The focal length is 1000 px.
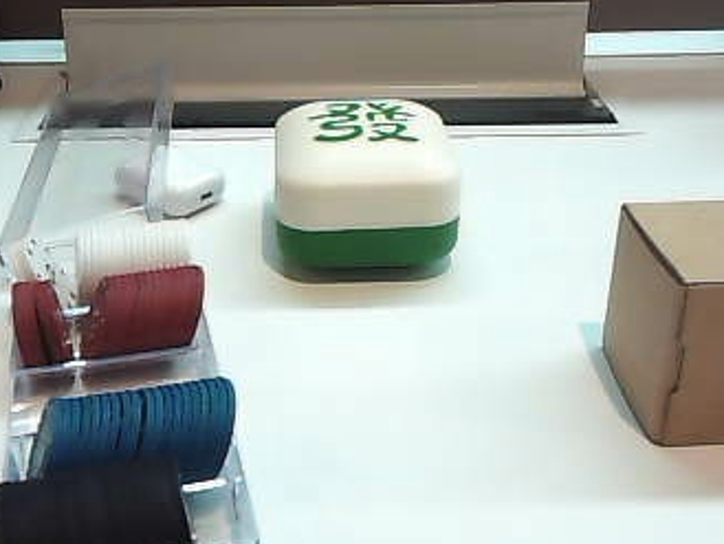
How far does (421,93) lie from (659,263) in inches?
14.35

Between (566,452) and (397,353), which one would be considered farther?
(397,353)

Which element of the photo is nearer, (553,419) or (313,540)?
(313,540)

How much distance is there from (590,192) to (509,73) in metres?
0.185

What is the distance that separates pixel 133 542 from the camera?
0.284m

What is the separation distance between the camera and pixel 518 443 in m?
0.371

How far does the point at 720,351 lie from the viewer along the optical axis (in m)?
0.354

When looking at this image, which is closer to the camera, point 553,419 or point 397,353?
point 553,419

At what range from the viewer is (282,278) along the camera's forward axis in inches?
18.57

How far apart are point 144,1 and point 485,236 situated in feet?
1.155

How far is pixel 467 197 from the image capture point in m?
0.551

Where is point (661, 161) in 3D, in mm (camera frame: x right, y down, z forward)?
(174, -64, 591)

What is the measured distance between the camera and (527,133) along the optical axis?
2.062 ft

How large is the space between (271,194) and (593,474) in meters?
0.258

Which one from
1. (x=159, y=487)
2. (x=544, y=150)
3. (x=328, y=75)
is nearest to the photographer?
(x=159, y=487)

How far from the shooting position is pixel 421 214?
449mm

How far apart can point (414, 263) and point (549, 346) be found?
0.075 meters

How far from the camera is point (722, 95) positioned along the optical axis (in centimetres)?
68.9

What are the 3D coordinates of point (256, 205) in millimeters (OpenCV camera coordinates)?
(-57, -36, 538)

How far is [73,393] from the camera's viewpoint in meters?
0.378

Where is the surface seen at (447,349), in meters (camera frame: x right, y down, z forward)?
(0.036, 0.032, 0.422)

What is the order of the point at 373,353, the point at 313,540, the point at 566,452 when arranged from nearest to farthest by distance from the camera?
the point at 313,540 < the point at 566,452 < the point at 373,353

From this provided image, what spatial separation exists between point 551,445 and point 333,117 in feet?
0.642
